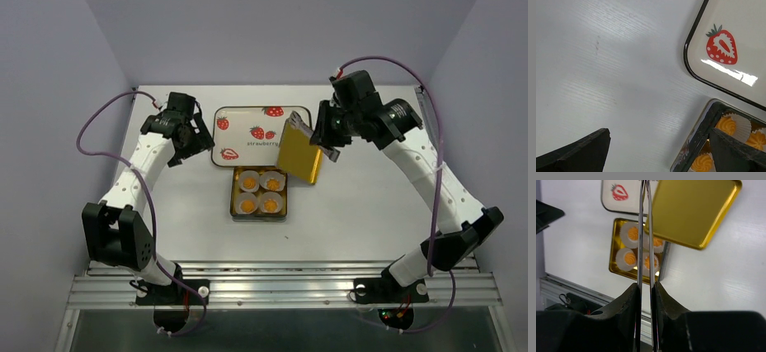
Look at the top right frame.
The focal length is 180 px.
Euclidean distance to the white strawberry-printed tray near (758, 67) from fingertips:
23.9 cm
